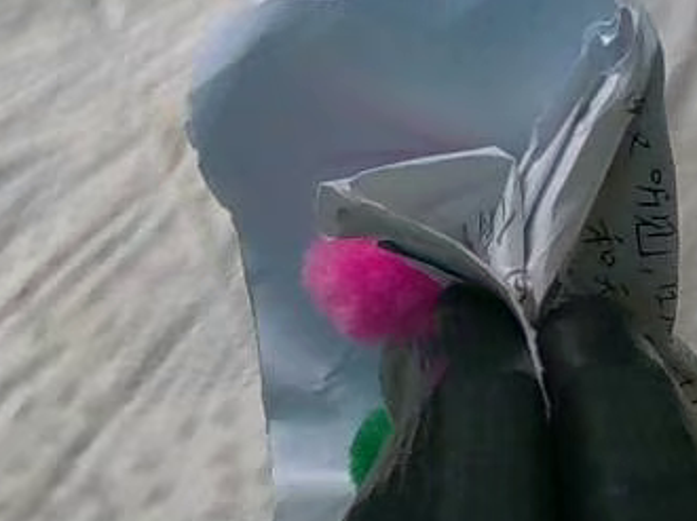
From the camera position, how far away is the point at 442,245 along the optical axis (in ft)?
0.333

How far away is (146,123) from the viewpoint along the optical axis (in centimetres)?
45.1

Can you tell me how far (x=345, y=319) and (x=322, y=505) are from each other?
0.101 feet

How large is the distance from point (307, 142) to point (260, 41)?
1.4cm

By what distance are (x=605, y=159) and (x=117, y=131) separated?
37.9 centimetres

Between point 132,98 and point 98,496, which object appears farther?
point 132,98

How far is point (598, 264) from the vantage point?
0.351ft

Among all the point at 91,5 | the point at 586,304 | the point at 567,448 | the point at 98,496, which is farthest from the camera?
the point at 91,5

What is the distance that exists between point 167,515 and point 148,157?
0.218m

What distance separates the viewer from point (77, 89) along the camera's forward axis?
0.498 metres

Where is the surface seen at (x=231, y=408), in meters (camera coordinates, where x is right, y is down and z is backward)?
(-0.036, 0.046, -0.272)

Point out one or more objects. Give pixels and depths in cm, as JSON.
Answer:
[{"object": "crumpled paper scrap", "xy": [484, 214], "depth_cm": 10.4}]

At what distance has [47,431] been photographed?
0.906 ft

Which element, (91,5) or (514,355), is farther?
(91,5)

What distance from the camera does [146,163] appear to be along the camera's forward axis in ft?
1.359

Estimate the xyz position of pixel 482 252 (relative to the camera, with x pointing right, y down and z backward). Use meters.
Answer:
(0.016, -0.001, -0.103)

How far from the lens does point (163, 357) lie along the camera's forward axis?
297 mm

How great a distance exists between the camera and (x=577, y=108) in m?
0.101
